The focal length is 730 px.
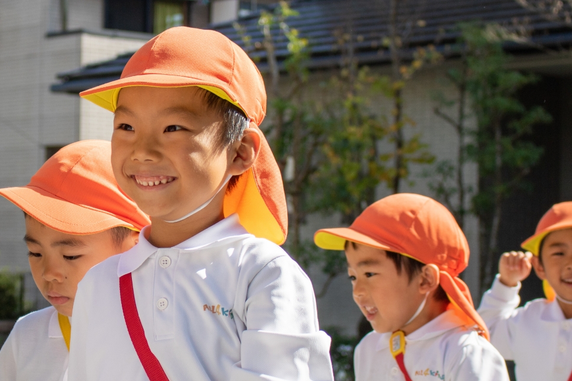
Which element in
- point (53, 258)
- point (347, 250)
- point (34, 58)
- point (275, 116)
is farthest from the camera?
point (34, 58)

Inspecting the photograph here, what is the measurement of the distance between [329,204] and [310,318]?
6.04 meters

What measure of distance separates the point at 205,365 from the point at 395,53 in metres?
6.42

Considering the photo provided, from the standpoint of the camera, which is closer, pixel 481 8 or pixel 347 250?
pixel 347 250

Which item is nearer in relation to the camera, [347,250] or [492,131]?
[347,250]

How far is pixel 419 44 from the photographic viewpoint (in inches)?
311

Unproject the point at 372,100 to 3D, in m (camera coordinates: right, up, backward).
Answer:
(1.02, 1.06, -8.60)

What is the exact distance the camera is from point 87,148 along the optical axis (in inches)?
89.3

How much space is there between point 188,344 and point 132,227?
80cm

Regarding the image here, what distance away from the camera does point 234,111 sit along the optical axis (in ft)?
5.25

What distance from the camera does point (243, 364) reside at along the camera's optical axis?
4.57 ft

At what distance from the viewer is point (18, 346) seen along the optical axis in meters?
2.23

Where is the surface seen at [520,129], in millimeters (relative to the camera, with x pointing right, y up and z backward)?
(2338, 614, -7265)

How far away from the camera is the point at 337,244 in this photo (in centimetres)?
307

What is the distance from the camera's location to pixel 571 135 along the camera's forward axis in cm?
889

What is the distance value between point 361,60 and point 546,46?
75.8 inches

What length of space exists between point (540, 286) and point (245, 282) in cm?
791

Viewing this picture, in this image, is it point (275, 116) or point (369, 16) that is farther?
point (369, 16)

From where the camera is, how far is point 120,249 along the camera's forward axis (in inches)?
86.6

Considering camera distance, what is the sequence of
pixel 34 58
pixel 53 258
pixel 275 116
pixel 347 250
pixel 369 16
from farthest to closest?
pixel 34 58 → pixel 369 16 → pixel 275 116 → pixel 347 250 → pixel 53 258

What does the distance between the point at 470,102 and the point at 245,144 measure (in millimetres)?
6494

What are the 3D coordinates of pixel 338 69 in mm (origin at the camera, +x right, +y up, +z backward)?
(599, 1390, -8353)

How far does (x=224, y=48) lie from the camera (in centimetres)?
160
